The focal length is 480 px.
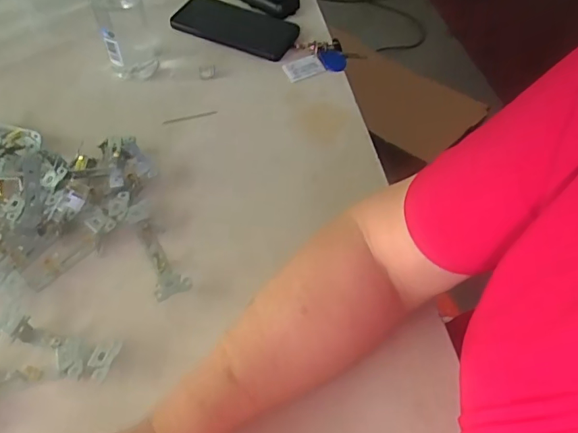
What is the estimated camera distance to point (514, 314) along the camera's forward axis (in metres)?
0.271

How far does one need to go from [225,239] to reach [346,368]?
7.06 inches

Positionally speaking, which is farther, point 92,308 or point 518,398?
point 92,308

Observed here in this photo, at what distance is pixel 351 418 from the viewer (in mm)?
365

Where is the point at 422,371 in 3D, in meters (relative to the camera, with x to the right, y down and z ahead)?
(0.109, 0.127, 0.394)

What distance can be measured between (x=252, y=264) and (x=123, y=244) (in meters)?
0.126

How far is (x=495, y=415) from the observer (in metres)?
0.274

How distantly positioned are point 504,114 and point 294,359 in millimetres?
217

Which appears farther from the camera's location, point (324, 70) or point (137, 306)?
point (324, 70)

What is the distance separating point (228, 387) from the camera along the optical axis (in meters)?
0.326

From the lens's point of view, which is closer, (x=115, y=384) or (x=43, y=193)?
(x=115, y=384)

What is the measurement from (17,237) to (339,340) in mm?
303

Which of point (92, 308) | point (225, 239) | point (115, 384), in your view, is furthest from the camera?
point (225, 239)

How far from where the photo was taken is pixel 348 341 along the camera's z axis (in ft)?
1.211

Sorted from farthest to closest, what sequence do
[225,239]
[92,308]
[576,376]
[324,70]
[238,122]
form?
[324,70] → [238,122] → [225,239] → [92,308] → [576,376]

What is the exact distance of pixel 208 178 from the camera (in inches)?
20.10

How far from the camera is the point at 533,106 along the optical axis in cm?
27.0

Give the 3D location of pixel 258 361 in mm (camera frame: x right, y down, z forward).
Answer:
(-21, 101, 336)

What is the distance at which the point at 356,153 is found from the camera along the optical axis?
0.532 m

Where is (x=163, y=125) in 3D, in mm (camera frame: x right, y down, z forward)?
(-147, -107, 562)

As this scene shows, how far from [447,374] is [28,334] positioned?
34.8cm

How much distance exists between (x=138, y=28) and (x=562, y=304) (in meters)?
0.534

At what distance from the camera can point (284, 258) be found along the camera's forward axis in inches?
18.79
